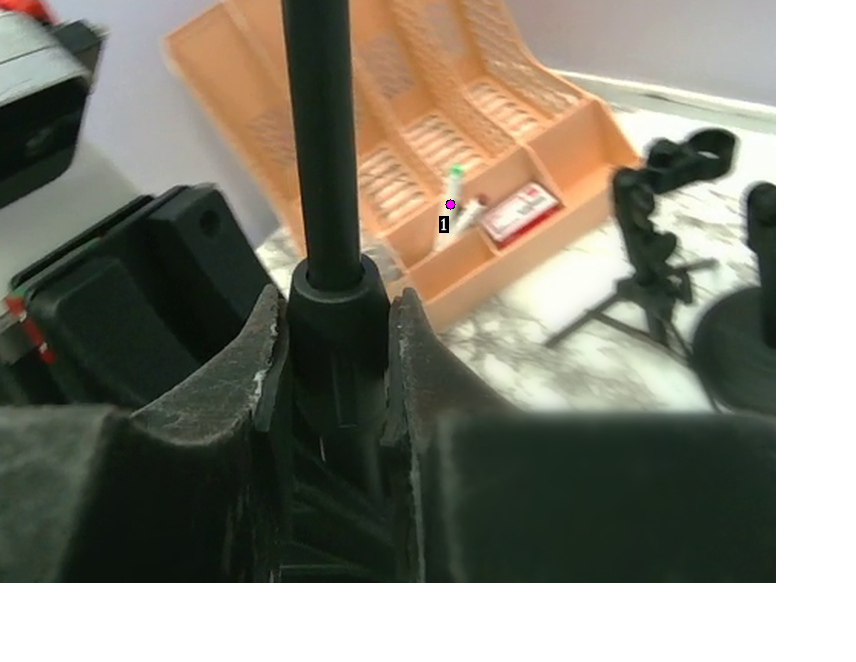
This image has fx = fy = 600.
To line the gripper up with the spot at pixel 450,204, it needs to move 0.074 metres right.
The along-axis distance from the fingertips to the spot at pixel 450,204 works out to 0.297 metres.
